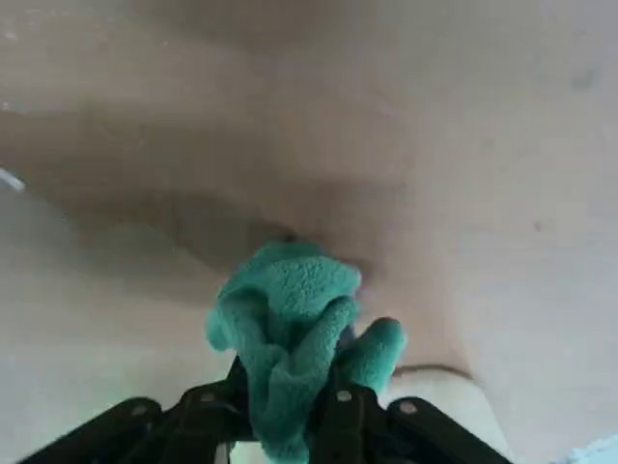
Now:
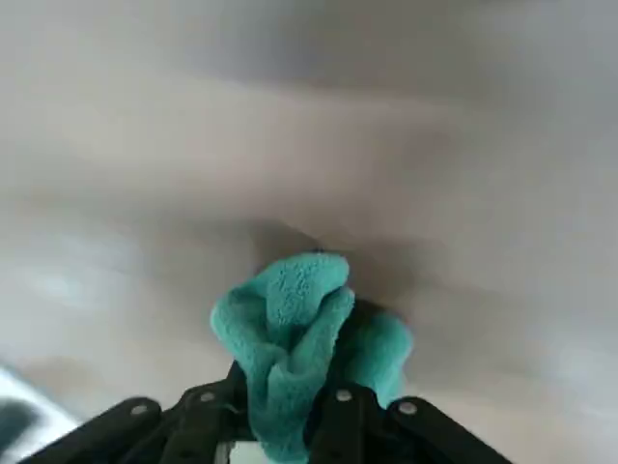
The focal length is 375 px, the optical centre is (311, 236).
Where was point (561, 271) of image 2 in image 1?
[393, 43]
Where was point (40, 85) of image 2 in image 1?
out of view
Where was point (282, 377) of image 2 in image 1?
moved
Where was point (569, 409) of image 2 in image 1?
[417, 233]
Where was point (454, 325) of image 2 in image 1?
[291, 135]
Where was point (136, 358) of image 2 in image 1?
out of view
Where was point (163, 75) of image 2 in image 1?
out of view
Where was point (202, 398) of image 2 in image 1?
on the gripper
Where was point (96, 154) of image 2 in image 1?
out of view
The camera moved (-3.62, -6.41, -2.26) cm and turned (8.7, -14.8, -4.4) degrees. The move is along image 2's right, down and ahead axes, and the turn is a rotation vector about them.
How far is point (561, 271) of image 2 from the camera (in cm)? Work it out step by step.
Same point in image 1: (393, 43)
Lens distortion: small
With the camera's turn undone = (393, 43) rotated by (-8.7, 14.8, 4.4) degrees = (507, 106)
Disparity in y = 106 - 271 = -165 px
Pixels from centre = 106 - 236 = -130 px
Depth = (focal length × move down - pixels from centre × move ahead) / disparity = (375 × (-6.41) - (-130) × (-2.26)) / (-165) = (-2403.75 - 293.8) / (-165) = -2697.55 / (-165) = 16.3 cm
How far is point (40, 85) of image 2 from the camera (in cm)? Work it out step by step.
Same point in image 1: out of view, so can't triangulate
Depth ≈ 15.0 cm
